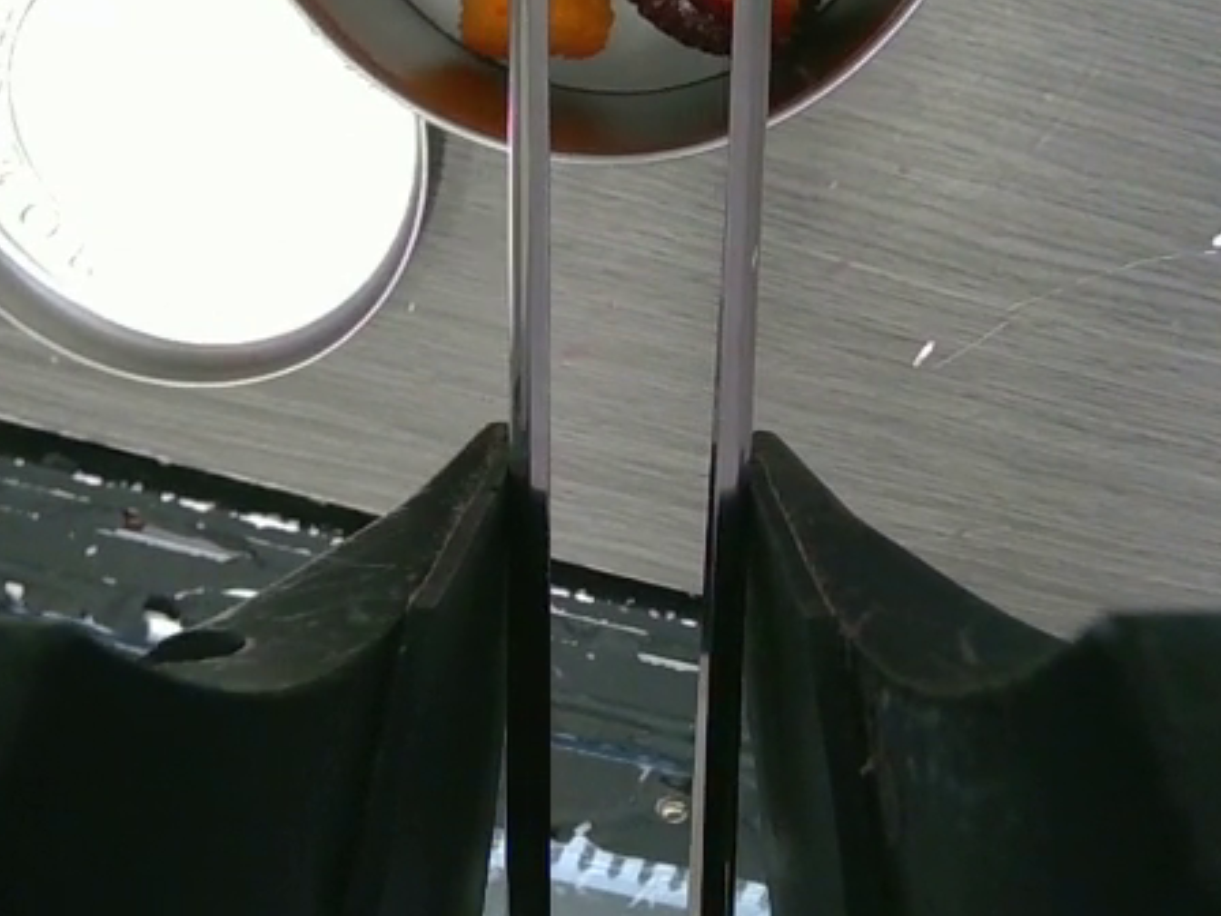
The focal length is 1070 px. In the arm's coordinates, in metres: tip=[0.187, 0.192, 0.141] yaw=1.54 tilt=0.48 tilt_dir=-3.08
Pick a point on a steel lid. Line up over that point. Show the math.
Steel lid: pixel (124, 134)
Going straight down, the gripper lands at: (664, 194)
Error right in the image ≈ -0.138 m
Error up in the image ≈ 0.015 m
Image right, in the arm's axes = (cos(yaw), sin(yaw)) = (cos(1.54), sin(1.54)) = (0.031, 1.000)
Image up, in the arm's axes = (-sin(yaw), cos(yaw)) = (-1.000, 0.031)
Move = error right × image right + error up × image up = -0.138 × (0.031, 1.000) + 0.015 × (-1.000, 0.031) = (-0.019, -0.138) m
New position = tip + move = (0.187, 0.192) + (-0.019, -0.138) = (0.168, 0.054) m
Length of the move = √((-0.019)² + (-0.138)²) = 0.139 m
Already lined up (within 0.02 m)? 0.139 ≥ 0.02, so no
